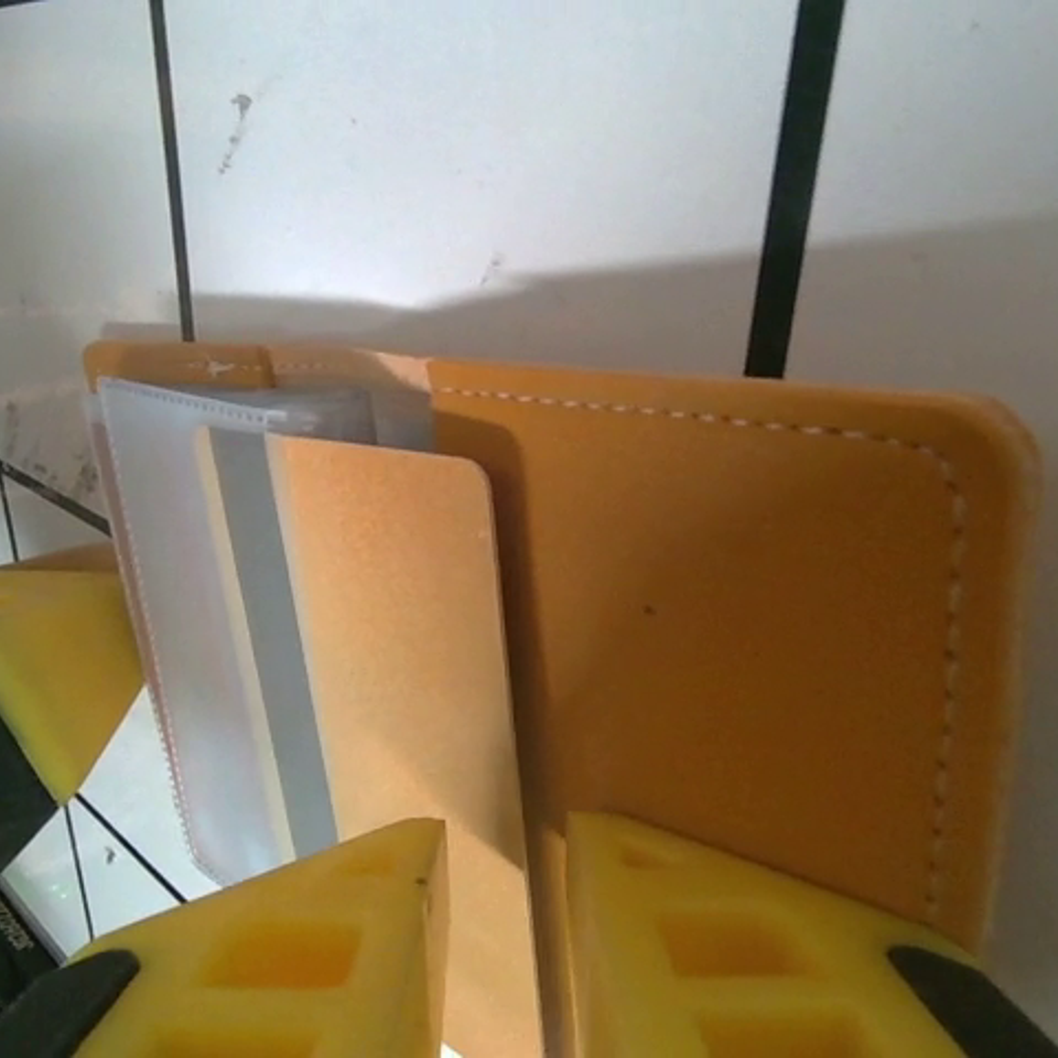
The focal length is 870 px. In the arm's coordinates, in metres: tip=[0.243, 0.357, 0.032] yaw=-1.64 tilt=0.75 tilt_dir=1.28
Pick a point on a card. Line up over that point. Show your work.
Card: pixel (380, 640)
Where the gripper would land: (519, 851)
Offset right in the picture ≈ -0.020 m
Offset up in the picture ≈ 0.020 m
Picture right, in the arm's axes = (cos(yaw), sin(yaw)) = (cos(-1.64), sin(-1.64)) = (-0.069, -0.998)
Picture up, in the arm's axes = (-sin(yaw), cos(yaw)) = (0.998, -0.069)
Move = offset right × picture right + offset up × picture up = -0.020 × (-0.069, -0.998) + 0.020 × (0.998, -0.069) = (0.021, 0.019) m
New position = tip + move = (0.243, 0.357) + (0.021, 0.019) = (0.264, 0.376) m
Distance to move = √(0.021² + 0.019²) = 0.028 m
Lined up to begin with (within 0.02 m)? 0.028 ≥ 0.02, so no
